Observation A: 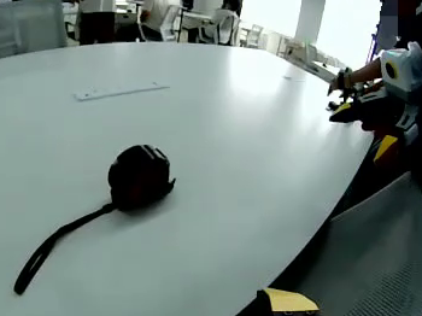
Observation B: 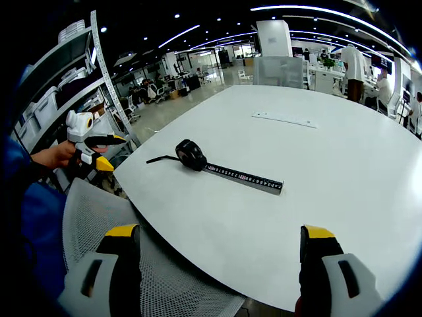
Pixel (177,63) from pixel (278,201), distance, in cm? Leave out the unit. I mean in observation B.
665.8
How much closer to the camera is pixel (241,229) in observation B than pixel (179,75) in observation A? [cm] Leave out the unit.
58.9
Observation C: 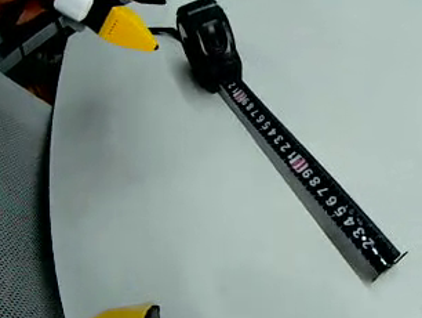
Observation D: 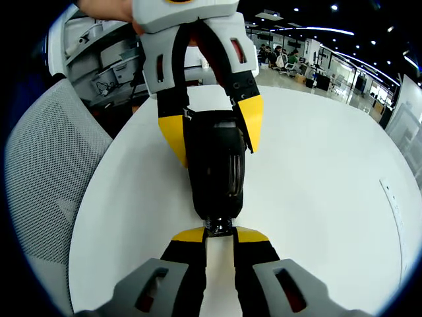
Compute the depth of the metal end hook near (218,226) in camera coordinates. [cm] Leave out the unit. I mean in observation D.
11.0
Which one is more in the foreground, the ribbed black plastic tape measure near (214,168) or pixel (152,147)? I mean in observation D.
ribbed black plastic tape measure near (214,168)
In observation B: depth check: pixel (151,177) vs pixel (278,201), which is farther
pixel (151,177)
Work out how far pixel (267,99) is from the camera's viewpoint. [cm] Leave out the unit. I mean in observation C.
27.9
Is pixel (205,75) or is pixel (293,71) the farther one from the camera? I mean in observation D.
pixel (293,71)
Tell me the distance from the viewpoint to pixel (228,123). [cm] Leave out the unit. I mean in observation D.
10.5
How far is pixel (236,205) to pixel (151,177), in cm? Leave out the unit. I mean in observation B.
30.9
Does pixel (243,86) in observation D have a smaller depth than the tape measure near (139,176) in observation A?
Yes
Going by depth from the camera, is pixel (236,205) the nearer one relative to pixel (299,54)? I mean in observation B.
Yes
